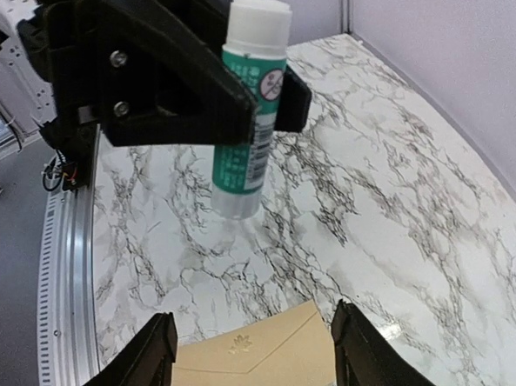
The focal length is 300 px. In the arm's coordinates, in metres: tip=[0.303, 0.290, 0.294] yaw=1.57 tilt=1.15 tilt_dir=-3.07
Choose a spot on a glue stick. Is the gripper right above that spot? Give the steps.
Glue stick: pixel (254, 50)
Going straight down, the gripper lands at: (280, 367)
Offset right in the picture: about 0.012 m, after correcting for the viewing angle (in raw pixels, the point is left of the landing spot)
Offset up in the picture: about 0.054 m
Picture right, in the arm's axes = (cos(yaw), sin(yaw)) = (cos(1.57), sin(1.57)) = (0.001, 1.000)
Picture up, in the arm's axes = (-sin(yaw), cos(yaw)) = (-1.000, 0.001)
Move = offset right * picture right + offset up * picture up = 0.012 * (0.001, 1.000) + 0.054 * (-1.000, 0.001) = (-0.054, 0.012) m
New position = tip + move = (0.303, 0.290) + (-0.054, 0.012) = (0.249, 0.302) m
Length of the move = sqrt((-0.054)^2 + 0.012^2) = 0.055 m
Lined up (within 0.02 m)? 0.055 >= 0.02, so no
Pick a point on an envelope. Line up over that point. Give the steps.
Envelope: pixel (287, 349)
Going straight down, the gripper lands at: (280, 367)
Offset right in the picture: about 0.009 m
Offset up in the picture: about 0.023 m
Picture right, in the arm's axes = (cos(yaw), sin(yaw)) = (cos(1.57), sin(1.57)) = (0.001, 1.000)
Picture up, in the arm's axes = (-sin(yaw), cos(yaw)) = (-1.000, 0.001)
Move = offset right * picture right + offset up * picture up = 0.009 * (0.001, 1.000) + 0.023 * (-1.000, 0.001) = (-0.023, 0.009) m
New position = tip + move = (0.303, 0.290) + (-0.023, 0.009) = (0.280, 0.299) m
Length of the move = sqrt((-0.023)^2 + 0.009^2) = 0.025 m
Lined up to begin with (within 0.02 m)? 0.025 >= 0.02, so no
